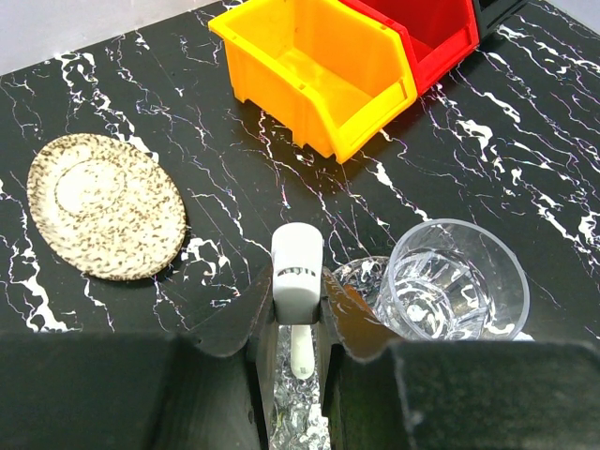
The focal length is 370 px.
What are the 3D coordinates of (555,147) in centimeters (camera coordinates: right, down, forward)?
(27.0, -8.6, 38.5)

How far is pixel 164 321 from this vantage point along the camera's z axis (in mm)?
293

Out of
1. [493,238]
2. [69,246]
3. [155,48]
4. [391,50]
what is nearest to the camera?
[493,238]

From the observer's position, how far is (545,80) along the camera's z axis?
432 millimetres

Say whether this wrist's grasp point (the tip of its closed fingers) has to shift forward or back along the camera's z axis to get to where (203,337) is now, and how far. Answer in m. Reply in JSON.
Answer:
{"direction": "back", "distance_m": 0.073}

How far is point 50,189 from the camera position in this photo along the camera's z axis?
33.8 cm

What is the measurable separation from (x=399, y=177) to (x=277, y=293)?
11.41 inches

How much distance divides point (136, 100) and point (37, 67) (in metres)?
0.137

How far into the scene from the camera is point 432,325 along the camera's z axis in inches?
11.32

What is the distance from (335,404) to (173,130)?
0.367 metres

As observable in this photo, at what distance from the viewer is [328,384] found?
0.293 ft

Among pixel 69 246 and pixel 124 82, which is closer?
pixel 69 246

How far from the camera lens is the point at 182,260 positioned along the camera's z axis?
318 millimetres

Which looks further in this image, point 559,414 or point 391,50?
point 391,50

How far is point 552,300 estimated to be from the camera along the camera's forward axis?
30.7 centimetres

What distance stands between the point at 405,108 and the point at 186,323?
29.2cm

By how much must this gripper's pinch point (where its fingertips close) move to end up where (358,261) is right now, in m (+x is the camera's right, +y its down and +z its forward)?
(0.052, 0.009, 0.169)

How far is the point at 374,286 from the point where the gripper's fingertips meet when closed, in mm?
173

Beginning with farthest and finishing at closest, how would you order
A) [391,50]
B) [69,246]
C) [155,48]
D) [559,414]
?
[155,48] > [391,50] > [69,246] > [559,414]

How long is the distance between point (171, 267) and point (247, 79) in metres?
0.203

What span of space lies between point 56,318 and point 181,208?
0.133m

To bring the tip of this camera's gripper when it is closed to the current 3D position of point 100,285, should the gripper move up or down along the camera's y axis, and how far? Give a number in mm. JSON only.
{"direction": "down", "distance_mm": 29}

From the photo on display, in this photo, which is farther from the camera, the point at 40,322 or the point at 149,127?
the point at 149,127

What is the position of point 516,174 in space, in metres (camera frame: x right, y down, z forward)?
(0.217, -0.054, 0.367)

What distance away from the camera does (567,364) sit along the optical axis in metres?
0.032

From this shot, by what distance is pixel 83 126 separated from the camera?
0.385 m

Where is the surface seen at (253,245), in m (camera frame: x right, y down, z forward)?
(-0.042, 0.015, 0.326)
